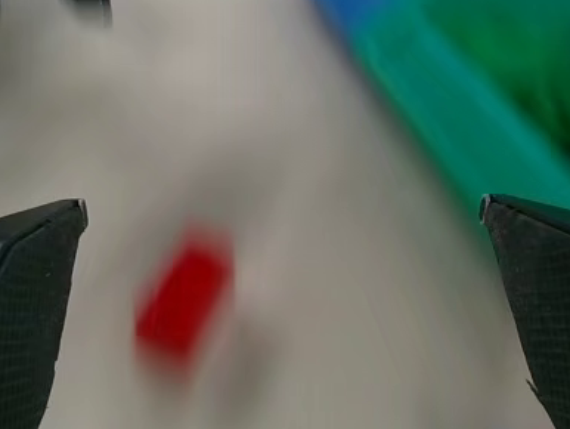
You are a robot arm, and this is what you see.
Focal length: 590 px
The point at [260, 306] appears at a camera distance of 17.9 centimeters.
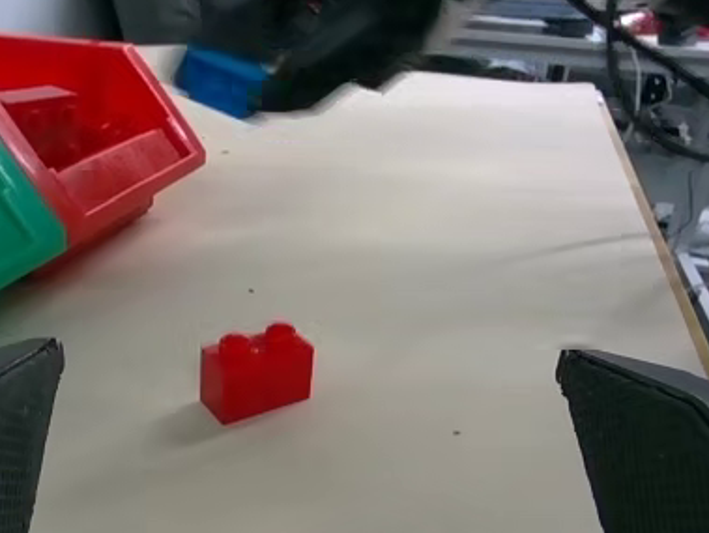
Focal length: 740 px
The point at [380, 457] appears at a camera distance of 21.3 centimeters.
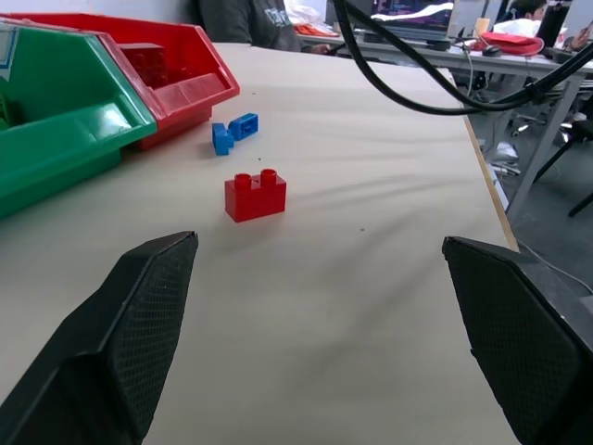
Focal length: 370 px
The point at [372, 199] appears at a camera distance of 24.0 centimeters.
